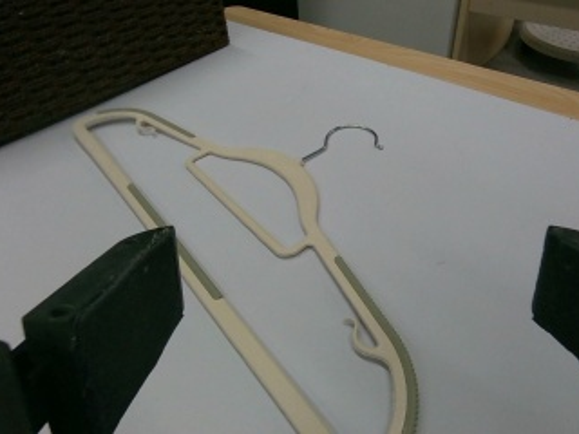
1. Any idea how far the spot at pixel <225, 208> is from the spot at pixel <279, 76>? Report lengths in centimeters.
The distance is about 21.7 centimeters.
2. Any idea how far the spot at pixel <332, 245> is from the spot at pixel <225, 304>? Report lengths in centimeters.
The distance is about 8.1 centimeters.
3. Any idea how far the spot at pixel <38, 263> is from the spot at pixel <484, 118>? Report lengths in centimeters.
The distance is about 38.4 centimeters.
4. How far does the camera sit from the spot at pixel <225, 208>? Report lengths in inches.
Estimated at 12.2 inches.
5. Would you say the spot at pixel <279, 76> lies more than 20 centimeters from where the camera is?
yep
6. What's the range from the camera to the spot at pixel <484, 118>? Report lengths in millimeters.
Roughly 354 millimeters.
